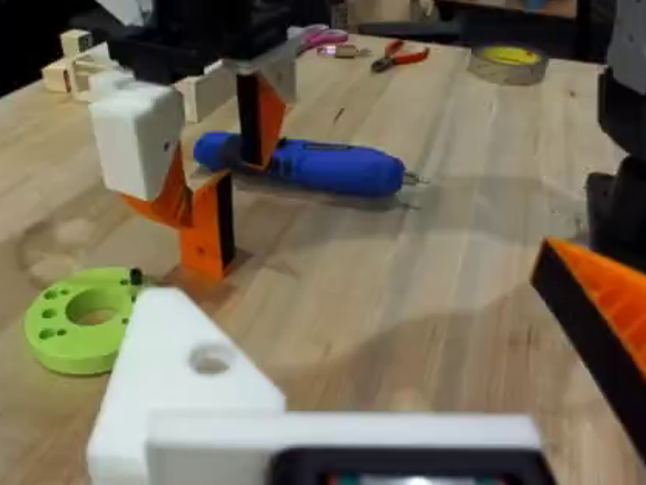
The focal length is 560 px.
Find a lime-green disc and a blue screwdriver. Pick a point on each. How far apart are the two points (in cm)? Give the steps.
Lime-green disc: pixel (78, 314), depth ~ 38.9 cm
Blue screwdriver: pixel (328, 167), depth ~ 51.4 cm
Gap in the image plane ~ 21.5 cm
Depth gap = 51.4 - 38.9 = 12.5 cm
Total distance = sqrt(gap in the image plane**2 + depth gap**2) = sqrt(21.5**2 + 12.5**2) = 24.9 cm
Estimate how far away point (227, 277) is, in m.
0.436
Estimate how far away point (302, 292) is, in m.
0.423
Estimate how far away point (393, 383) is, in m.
0.352
